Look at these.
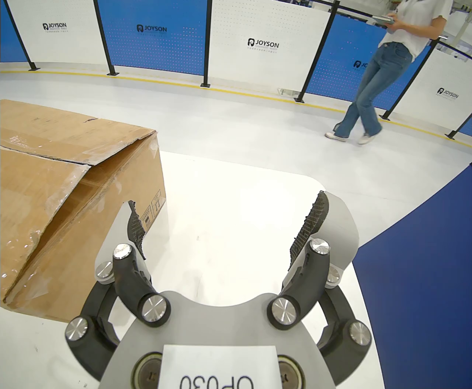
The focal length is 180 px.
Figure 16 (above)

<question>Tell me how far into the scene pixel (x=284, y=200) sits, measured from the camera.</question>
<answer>42 cm</answer>
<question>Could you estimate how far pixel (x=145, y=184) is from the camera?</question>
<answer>28 cm</answer>
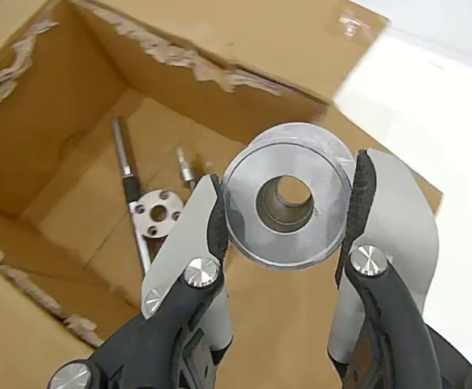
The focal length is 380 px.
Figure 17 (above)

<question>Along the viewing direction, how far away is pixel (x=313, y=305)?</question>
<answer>38 cm</answer>
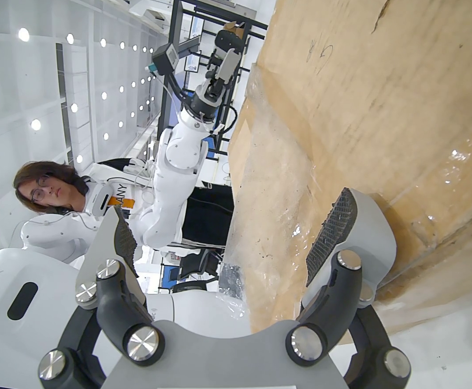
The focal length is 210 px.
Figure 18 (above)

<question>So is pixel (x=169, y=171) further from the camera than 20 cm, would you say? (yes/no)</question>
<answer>yes</answer>
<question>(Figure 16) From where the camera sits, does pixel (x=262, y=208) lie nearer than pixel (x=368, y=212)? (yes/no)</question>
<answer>yes</answer>
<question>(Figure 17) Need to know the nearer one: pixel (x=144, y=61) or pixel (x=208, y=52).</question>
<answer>pixel (x=208, y=52)</answer>
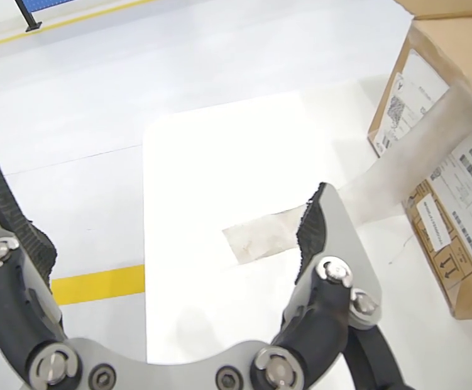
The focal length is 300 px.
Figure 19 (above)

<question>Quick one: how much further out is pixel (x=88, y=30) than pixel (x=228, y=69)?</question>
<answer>43 cm</answer>
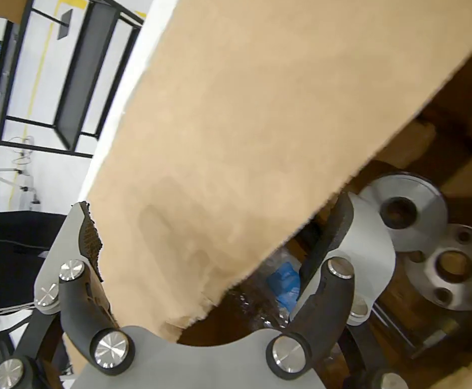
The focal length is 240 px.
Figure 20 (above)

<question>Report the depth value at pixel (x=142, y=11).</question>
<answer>145 cm</answer>
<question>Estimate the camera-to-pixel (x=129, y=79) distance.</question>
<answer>39 cm</answer>
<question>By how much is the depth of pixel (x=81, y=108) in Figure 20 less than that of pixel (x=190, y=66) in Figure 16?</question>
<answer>130 cm</answer>
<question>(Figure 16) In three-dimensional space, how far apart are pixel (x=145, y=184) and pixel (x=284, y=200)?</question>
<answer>30 cm</answer>
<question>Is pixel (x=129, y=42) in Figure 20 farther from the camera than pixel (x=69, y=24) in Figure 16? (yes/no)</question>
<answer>no</answer>
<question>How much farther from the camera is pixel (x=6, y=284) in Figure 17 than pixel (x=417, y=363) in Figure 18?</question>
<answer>12 cm</answer>
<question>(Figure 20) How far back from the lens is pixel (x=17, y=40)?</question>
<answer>85 cm</answer>
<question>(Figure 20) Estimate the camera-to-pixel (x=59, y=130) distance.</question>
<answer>129 cm</answer>
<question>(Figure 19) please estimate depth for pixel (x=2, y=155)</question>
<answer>133 cm</answer>
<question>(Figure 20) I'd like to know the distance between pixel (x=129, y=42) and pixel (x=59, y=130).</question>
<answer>68 cm</answer>
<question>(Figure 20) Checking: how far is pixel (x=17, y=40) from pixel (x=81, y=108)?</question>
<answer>38 cm</answer>
